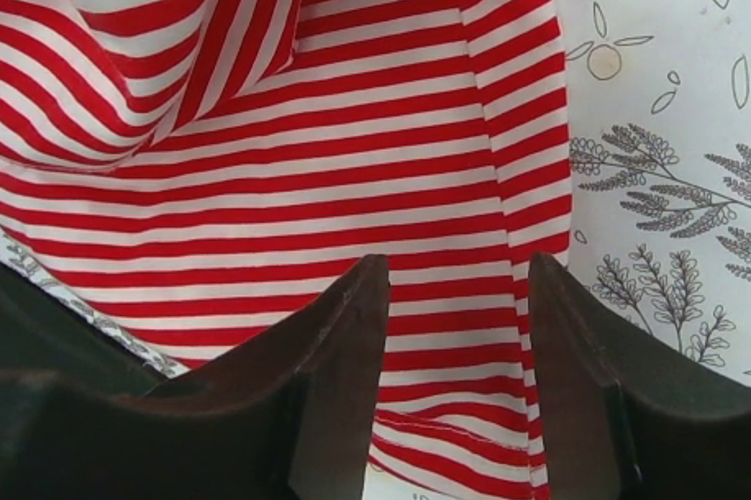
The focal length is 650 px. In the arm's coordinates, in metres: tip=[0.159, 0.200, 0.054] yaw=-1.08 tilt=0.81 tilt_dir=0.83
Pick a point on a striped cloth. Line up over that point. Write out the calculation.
Striped cloth: at (384, 113)
Where the gripper would land: (493, 243)
Gap right in the image ≈ -0.037 m
Gap up in the image ≈ 0.035 m
Image right, in the arm's axes = (cos(yaw), sin(yaw)) = (cos(-1.08), sin(-1.08)) = (0.471, -0.882)
Image up, in the arm's axes = (-sin(yaw), cos(yaw)) = (0.882, 0.471)
Move = gap right × image right + gap up × image up = -0.037 × (0.471, -0.882) + 0.035 × (0.882, 0.471) = (0.013, 0.049) m
Goal = tip + move = (0.159, 0.200) + (0.013, 0.049) = (0.172, 0.249) m
Distance to move = √(0.013² + 0.049²) = 0.051 m
Lined up already (within 0.02 m)? 0.051 ≥ 0.02, so no
